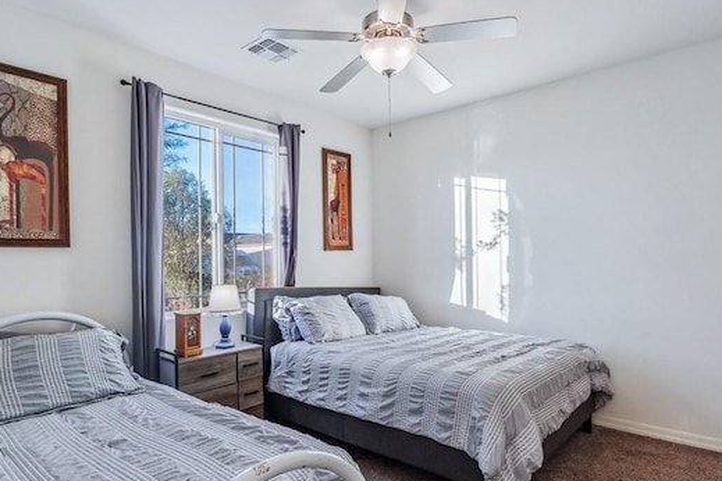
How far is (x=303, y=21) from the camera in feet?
9.01

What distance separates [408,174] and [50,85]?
3060 millimetres

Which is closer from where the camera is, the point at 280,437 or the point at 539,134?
the point at 280,437

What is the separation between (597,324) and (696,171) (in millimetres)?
1272

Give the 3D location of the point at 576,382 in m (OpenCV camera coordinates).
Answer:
(1.40, 0.93, 2.76)

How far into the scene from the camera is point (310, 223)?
4.29 m

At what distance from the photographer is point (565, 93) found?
3590 millimetres

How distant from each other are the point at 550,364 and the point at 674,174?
5.52 ft

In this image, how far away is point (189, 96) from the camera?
3392 millimetres

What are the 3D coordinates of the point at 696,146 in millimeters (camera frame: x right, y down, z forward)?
(2299, -639, 2984)

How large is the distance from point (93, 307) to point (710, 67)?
436cm

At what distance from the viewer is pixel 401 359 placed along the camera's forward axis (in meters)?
2.71

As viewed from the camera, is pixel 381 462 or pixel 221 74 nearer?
pixel 381 462

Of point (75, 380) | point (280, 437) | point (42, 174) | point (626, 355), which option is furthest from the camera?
point (626, 355)

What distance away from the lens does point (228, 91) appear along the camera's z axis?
3.64 meters

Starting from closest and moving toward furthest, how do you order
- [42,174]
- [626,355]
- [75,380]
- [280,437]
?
[280,437]
[75,380]
[42,174]
[626,355]

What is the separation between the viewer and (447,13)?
2631mm

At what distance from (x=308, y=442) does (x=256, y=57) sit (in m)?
2.69

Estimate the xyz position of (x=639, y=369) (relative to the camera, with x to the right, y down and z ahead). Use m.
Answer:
(2.06, 0.96, 3.15)

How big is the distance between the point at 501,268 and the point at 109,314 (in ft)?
10.1

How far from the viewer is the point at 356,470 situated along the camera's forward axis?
1.27m

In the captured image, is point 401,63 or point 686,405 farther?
point 686,405

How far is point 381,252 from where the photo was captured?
4.85 metres
